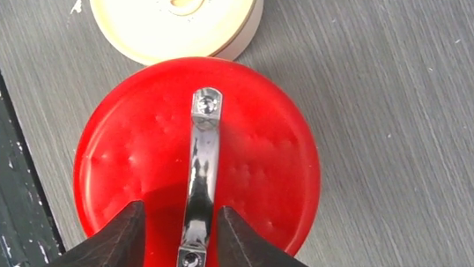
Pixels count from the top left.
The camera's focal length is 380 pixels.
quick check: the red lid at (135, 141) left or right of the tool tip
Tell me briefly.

My answer: left.

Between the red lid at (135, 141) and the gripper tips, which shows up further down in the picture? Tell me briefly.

In the picture, the gripper tips appear further down.

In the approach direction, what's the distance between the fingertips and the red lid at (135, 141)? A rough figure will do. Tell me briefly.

Around 1 inch to go.

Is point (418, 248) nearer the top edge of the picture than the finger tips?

No.

